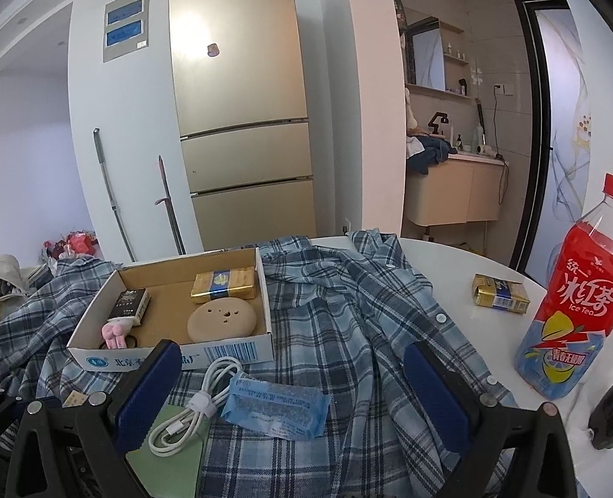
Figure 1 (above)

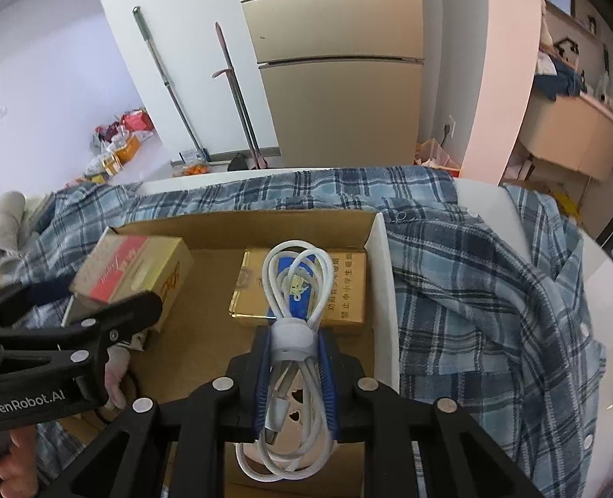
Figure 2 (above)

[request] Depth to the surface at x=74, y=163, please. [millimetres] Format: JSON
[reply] {"value_mm": 1771}
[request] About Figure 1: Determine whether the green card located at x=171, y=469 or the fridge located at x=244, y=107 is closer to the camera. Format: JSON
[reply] {"value": "green card"}
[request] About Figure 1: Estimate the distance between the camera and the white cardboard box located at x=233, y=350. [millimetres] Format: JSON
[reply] {"value_mm": 230}
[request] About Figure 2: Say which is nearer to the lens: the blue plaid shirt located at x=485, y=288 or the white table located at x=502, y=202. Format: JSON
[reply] {"value": "blue plaid shirt"}
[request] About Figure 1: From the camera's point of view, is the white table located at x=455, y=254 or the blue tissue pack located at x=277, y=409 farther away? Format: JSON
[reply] {"value": "white table"}
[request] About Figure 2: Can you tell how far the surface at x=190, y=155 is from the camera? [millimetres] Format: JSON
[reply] {"value_mm": 1614}
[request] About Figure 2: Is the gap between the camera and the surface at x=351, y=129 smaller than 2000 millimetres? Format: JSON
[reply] {"value": true}
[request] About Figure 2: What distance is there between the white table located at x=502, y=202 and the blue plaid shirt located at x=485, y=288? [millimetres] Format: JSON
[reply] {"value_mm": 141}
